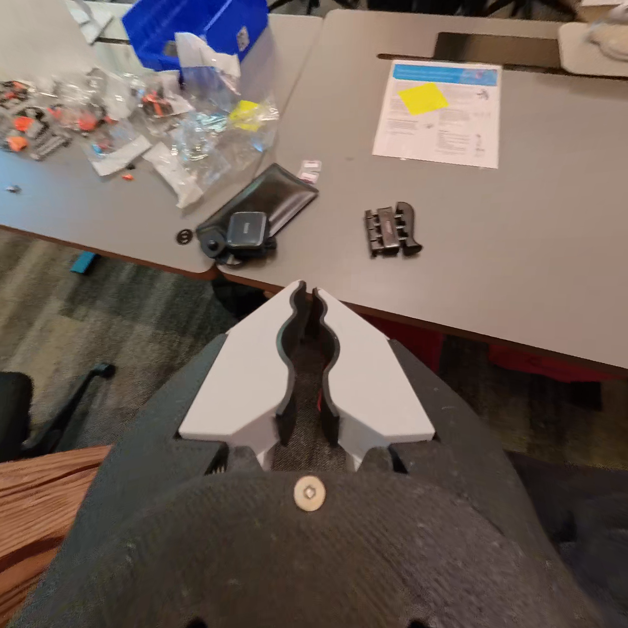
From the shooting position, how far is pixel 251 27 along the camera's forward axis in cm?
62.4

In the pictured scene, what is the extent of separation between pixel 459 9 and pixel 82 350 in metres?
2.680

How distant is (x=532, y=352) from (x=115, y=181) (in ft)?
2.650

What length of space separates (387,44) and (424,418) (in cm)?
84.3

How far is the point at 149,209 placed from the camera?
512mm

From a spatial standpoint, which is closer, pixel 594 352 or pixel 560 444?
pixel 594 352

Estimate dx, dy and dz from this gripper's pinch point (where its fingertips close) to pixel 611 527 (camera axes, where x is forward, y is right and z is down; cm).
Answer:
(1.3, 18.7, 14.9)

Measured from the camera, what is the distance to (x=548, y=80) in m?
0.523

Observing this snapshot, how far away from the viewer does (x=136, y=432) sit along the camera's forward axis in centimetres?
6.4

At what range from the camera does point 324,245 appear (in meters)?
0.437

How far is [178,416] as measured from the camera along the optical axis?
68 millimetres

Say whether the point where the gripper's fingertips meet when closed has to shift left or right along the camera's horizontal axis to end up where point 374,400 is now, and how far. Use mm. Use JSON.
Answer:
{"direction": "right", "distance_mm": 17}

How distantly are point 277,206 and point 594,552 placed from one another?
495 millimetres

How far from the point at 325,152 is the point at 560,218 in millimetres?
411

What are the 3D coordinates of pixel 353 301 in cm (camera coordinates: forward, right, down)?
(40.0, 5.9, -1.9)

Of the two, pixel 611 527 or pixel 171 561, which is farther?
pixel 611 527

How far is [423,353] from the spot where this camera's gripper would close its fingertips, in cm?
82.9

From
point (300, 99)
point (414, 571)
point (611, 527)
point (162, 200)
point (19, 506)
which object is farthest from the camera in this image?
point (300, 99)

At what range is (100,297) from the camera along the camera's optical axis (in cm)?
128.1

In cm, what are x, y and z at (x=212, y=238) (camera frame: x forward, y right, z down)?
(42.9, -16.5, -12.2)

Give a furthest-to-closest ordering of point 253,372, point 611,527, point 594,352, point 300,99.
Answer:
point 300,99 > point 594,352 > point 611,527 > point 253,372

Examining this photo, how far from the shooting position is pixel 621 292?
373mm

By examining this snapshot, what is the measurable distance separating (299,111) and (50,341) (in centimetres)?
147.9

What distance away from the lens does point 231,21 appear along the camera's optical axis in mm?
563

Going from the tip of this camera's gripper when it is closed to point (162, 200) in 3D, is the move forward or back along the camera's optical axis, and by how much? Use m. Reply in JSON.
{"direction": "forward", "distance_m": 0.364}

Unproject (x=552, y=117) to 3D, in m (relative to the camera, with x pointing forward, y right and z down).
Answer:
(0.491, 0.444, -0.366)

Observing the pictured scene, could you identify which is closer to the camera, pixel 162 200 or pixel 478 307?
pixel 478 307
